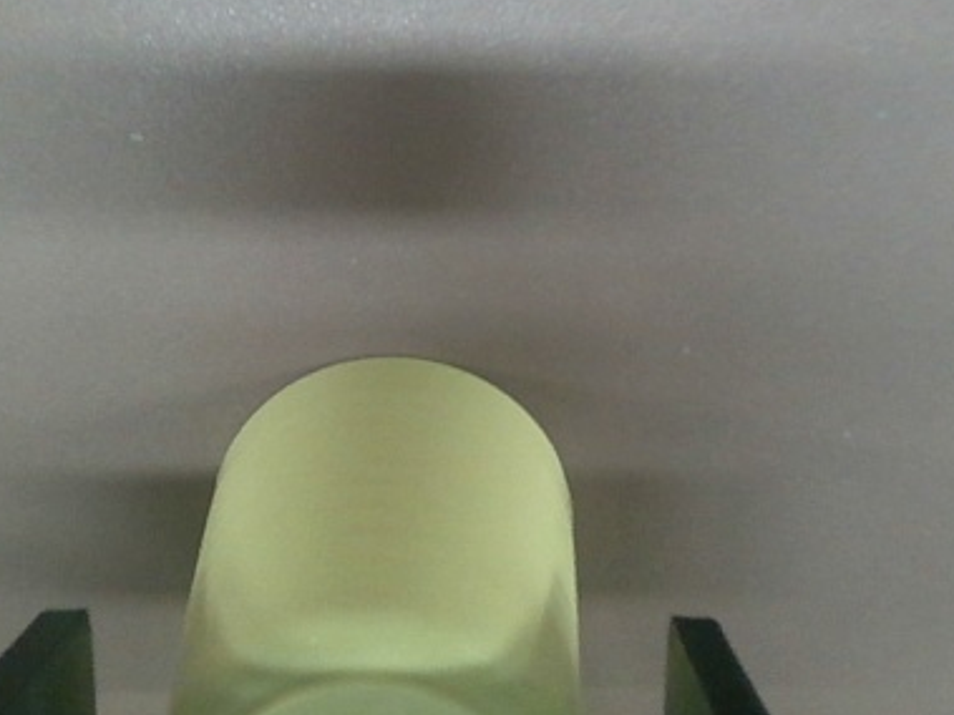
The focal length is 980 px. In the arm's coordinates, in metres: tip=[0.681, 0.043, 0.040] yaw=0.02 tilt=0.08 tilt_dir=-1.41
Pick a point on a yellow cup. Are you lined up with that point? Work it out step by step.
Yellow cup: at (373, 648)
Where the gripper would land: (390, 640)
Offset right in the picture ≈ 0.000 m
Offset up in the picture ≈ 0.022 m
Picture right, in the arm's axes = (cos(yaw), sin(yaw)) = (cos(0.02), sin(0.02)) = (1.000, 0.020)
Picture up, in the arm's axes = (-sin(yaw), cos(yaw)) = (-0.020, 1.000)
Move = offset right · picture right + offset up · picture up = 0.000 · (1.000, 0.020) + 0.022 · (-0.020, 1.000) = (0.000, 0.022) m
Goal = tip + move = (0.681, 0.043) + (0.000, 0.022) = (0.681, 0.065) m
Length of the move = √(0.000² + 0.022²) = 0.022 m
Lined up (within 0.02 m)? 0.022 ≥ 0.02, so no
